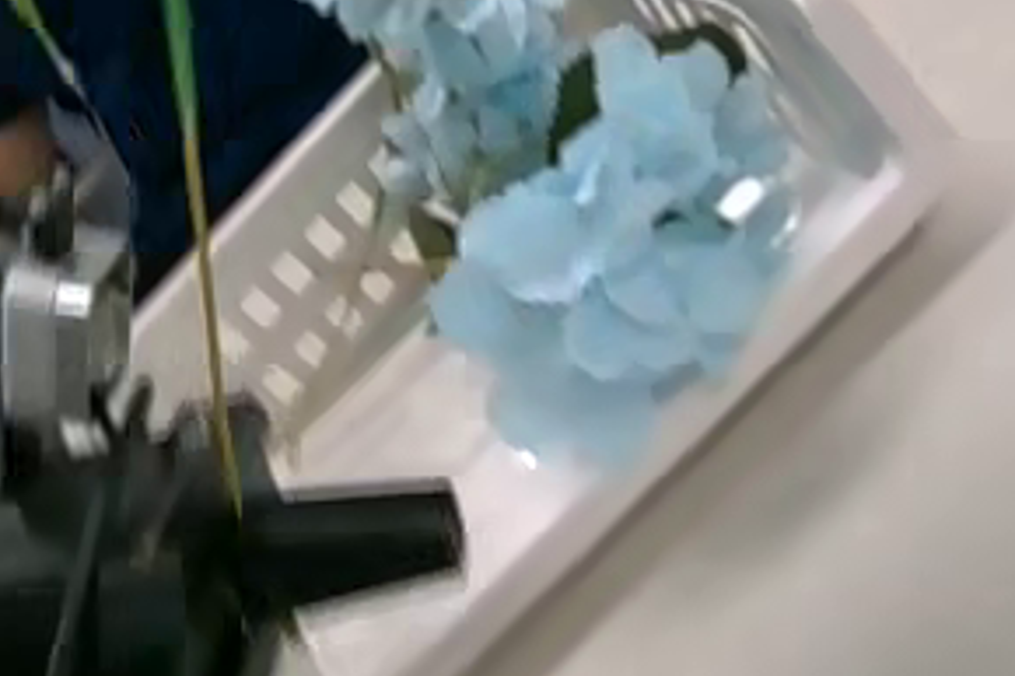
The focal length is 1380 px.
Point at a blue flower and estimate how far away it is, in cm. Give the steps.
Pixel: (645, 250)
Endpoints: (497, 426), (754, 81)
Apparent span = √((754 − 497)² + (426 − 81)²) = 430 px
Real span ≈ 16.9 cm
Distance from the camera = focal length × real span ÷ apparent span = 1380 × 16.9 ÷ 430 = 54.2 cm
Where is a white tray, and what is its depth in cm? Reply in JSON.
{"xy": [341, 345], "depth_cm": 75.3}
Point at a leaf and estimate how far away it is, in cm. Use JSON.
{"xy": [575, 103], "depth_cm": 52.4}
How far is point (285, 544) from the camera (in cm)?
37.4
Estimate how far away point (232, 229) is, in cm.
71.6
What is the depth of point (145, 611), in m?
0.338
